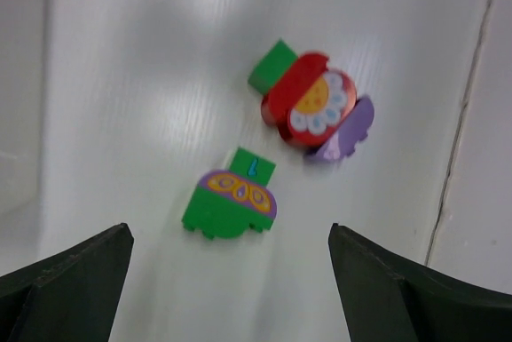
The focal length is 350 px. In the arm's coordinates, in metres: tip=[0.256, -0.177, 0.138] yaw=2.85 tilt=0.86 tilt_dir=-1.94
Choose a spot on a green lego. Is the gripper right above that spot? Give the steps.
Green lego: at (232, 202)
Spot straight below the gripper: (222, 214)
Error right in the image: about 0.008 m
Error up in the image: about 0.009 m
Image right, in the arm's axes = (cos(yaw), sin(yaw)) = (cos(2.85), sin(2.85)) = (-0.958, 0.287)
Image up, in the arm's axes = (-sin(yaw), cos(yaw)) = (-0.287, -0.958)
Move = error right * image right + error up * image up = 0.008 * (-0.958, 0.287) + 0.009 * (-0.287, -0.958) = (-0.010, -0.006) m
Goal = tip + move = (0.256, -0.177) + (-0.010, -0.006) = (0.246, -0.183) m
Distance to move = sqrt((-0.010)^2 + (-0.006)^2) = 0.012 m
Lined up (within 0.02 m)? 0.012 < 0.02, so yes
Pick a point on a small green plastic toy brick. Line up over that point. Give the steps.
Small green plastic toy brick: at (275, 62)
Spot straight below the gripper: (222, 214)
Error right in the image: about 0.040 m
Error up in the image: about 0.111 m
Image right, in the arm's axes = (cos(yaw), sin(yaw)) = (cos(2.85), sin(2.85)) = (-0.958, 0.287)
Image up, in the arm's axes = (-sin(yaw), cos(yaw)) = (-0.287, -0.958)
Move = error right * image right + error up * image up = 0.040 * (-0.958, 0.287) + 0.111 * (-0.287, -0.958) = (-0.070, -0.095) m
Goal = tip + move = (0.256, -0.177) + (-0.070, -0.095) = (0.186, -0.272) m
Distance to move = sqrt((-0.070)^2 + (-0.095)^2) = 0.118 m
Lined up already (within 0.02 m)? 0.118 >= 0.02, so no
